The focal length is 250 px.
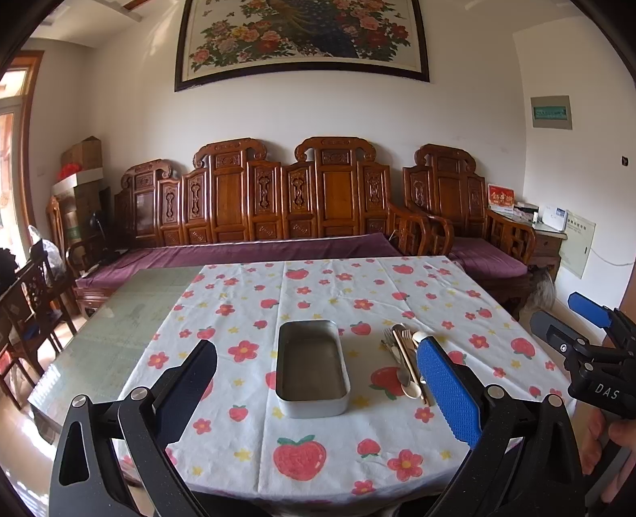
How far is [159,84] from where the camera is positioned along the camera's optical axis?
4.032ft

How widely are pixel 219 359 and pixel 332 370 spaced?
24.4 centimetres

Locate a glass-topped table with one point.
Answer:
(115,319)

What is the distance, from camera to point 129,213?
4.894 ft

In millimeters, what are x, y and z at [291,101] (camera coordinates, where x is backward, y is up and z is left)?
(-1386, 1035, 173)

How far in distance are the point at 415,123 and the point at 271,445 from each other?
184.7cm

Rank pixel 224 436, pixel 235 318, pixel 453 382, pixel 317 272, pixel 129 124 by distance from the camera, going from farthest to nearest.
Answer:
pixel 129 124 > pixel 317 272 > pixel 235 318 > pixel 224 436 > pixel 453 382

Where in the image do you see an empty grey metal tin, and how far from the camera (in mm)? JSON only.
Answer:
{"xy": [313, 367], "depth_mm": 462}

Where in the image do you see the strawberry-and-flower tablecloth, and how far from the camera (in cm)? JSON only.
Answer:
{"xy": [337, 290], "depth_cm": 74.5}

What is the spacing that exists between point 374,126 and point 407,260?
1035 mm

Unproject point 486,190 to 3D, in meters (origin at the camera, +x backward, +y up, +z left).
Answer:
(-1.549, 0.543, -1.303)

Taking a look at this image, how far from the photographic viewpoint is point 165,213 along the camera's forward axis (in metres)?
1.516

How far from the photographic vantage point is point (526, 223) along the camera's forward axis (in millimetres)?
1208

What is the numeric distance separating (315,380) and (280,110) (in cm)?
156.9

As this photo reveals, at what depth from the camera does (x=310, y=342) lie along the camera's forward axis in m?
0.528

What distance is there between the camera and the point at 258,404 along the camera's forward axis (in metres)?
0.375

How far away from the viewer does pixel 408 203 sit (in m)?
1.509

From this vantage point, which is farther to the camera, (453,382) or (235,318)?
(235,318)

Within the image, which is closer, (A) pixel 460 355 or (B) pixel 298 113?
(A) pixel 460 355

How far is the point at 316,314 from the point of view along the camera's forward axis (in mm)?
634
